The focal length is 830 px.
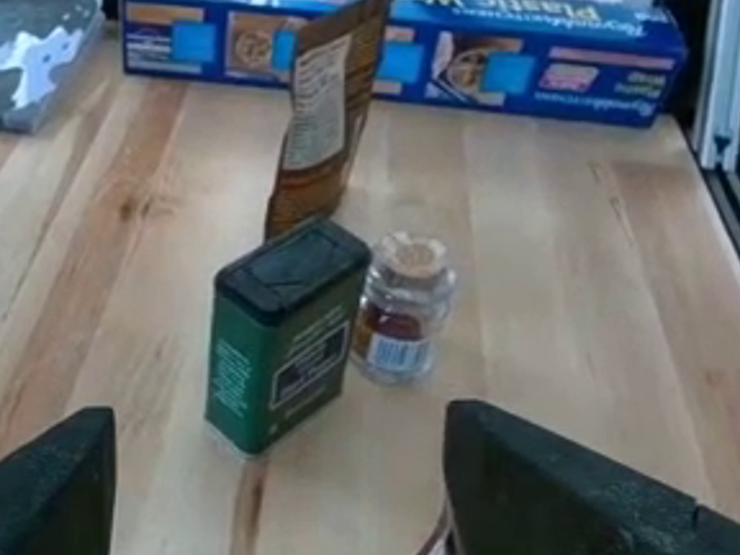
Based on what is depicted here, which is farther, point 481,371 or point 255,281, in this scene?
point 481,371

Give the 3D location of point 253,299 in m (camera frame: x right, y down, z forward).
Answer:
(-0.041, 0.008, 0.287)

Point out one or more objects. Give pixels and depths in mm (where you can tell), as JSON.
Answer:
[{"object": "small glass jar", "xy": [402, 307]}, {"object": "green tin", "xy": [286, 330], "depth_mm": 295}]

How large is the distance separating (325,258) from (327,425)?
8.4 centimetres

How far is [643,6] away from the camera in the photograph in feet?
1.93

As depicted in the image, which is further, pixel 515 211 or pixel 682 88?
pixel 682 88

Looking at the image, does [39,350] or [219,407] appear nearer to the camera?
[219,407]

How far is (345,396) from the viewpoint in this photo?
368 millimetres

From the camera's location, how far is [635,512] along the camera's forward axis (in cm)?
7.8

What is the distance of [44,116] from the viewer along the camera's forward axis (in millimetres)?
490

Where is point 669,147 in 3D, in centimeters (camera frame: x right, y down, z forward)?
(18.2, -8.1, 56.9)

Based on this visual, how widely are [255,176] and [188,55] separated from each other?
116 mm

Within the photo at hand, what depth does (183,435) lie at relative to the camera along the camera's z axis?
0.34 meters

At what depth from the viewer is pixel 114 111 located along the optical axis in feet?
1.67

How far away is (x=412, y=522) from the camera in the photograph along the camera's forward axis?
12.88 inches

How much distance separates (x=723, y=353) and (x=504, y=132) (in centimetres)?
19.5

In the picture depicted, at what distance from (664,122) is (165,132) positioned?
32.6cm

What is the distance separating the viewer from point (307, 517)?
0.32 m
